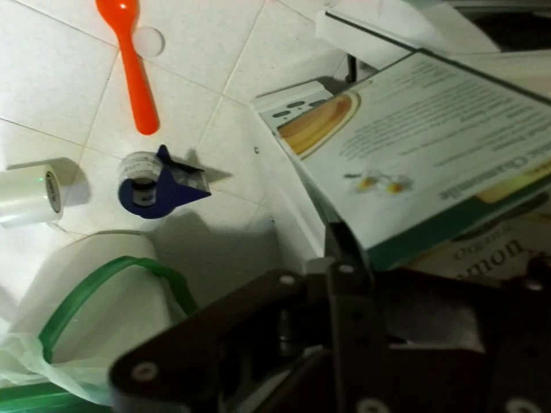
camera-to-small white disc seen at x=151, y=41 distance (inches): 15.7
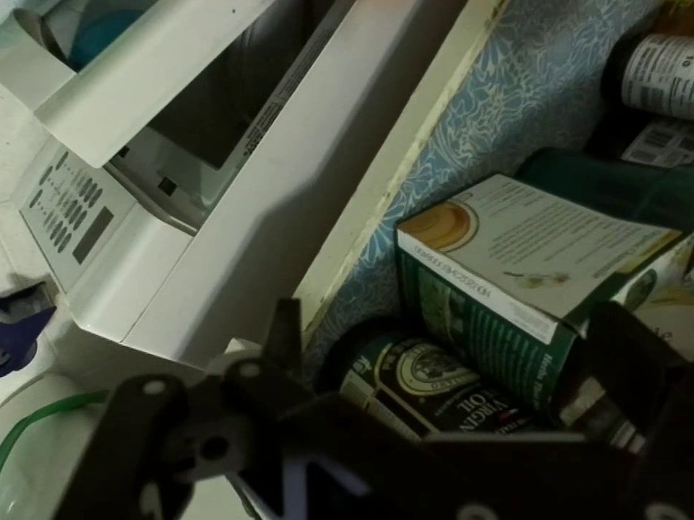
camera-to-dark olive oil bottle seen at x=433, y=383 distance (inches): 9.7
